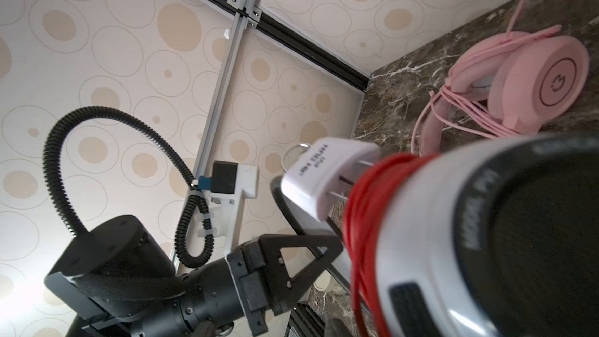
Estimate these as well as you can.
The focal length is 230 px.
Q1. If the gripper swept sideways toward the outer ear cup at column 542, row 87, which of its sides, right or left, would the gripper reach last, as seen from the camera?
A1. right

Q2. Would the outer ear cup at column 542, row 87 get closer to the centre if the camera's view shifted right?
A2. yes

